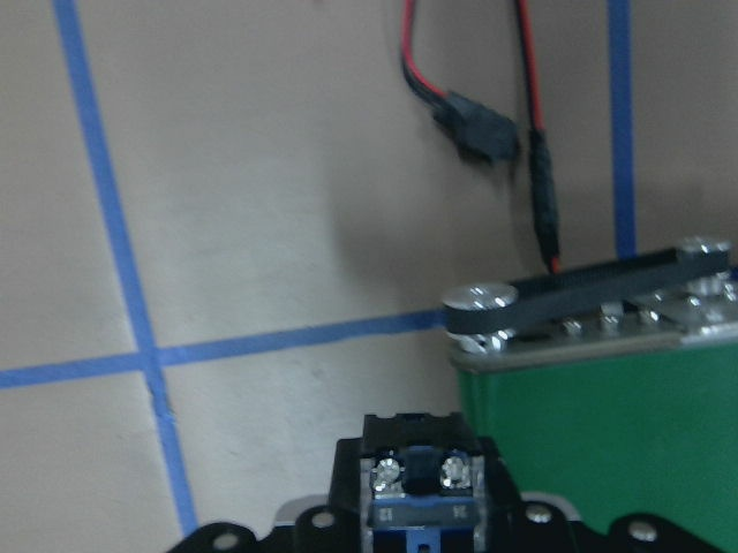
Q: As seen in the photo, which lies farther from the camera: the spot at pixel <50, 242> or the spot at pixel <587, 490>? Tell me briefly.
A: The spot at pixel <50, 242>, I'd say.
Q: Taking 30 cm as the threshold, is the spot at pixel <559, 312> beyond it from the camera?
A: no
Q: How much distance separates the camera from the spot at pixel <592, 425> in cm? Answer in a sentence.
A: I'd say 20.0 cm.
Q: How far away does the spot at pixel <256, 452> sit from the point where this was shot in cm? Answer in a sentence.
A: It's 28.0 cm away.
